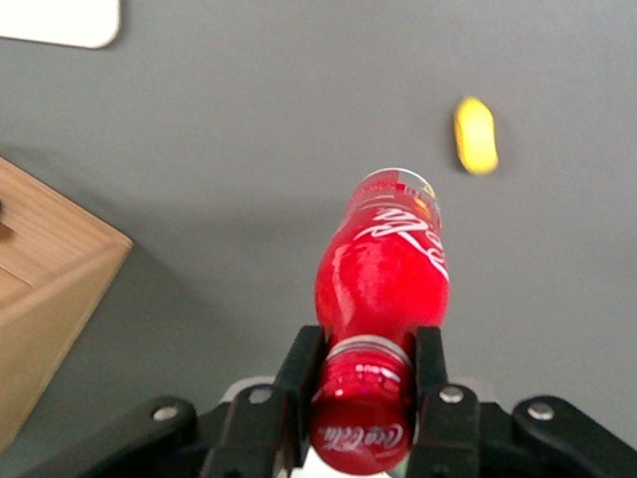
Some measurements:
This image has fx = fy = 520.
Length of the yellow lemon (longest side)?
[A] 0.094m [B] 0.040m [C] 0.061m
[A]
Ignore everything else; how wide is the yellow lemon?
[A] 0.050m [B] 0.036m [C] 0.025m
[A]
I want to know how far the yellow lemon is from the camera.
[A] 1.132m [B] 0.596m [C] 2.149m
[B]
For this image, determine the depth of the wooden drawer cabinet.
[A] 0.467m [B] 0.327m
[A]
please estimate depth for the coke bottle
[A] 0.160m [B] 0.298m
[A]
